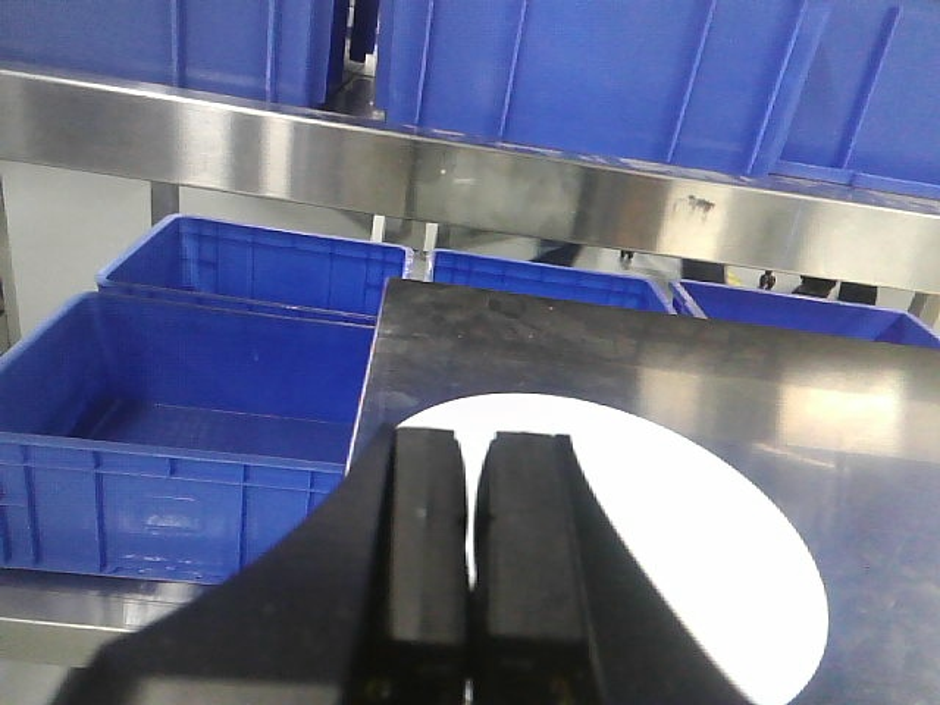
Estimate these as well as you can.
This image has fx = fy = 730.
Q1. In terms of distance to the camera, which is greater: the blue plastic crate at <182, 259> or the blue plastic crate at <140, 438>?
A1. the blue plastic crate at <182, 259>

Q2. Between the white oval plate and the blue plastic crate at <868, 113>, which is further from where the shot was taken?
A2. the blue plastic crate

